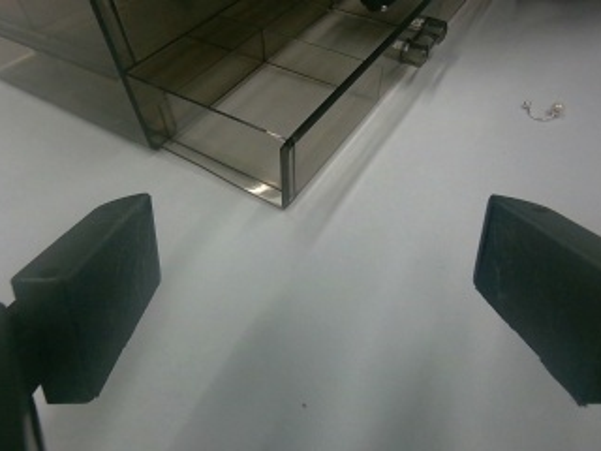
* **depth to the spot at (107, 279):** 8 centimetres.
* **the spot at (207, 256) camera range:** 14 centimetres.
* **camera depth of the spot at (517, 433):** 10 centimetres.
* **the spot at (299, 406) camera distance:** 11 centimetres.
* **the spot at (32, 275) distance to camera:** 6 centimetres.
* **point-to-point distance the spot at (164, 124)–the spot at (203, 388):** 11 centimetres.
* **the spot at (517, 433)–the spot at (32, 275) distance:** 11 centimetres.
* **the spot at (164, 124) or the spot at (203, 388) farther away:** The spot at (164, 124).
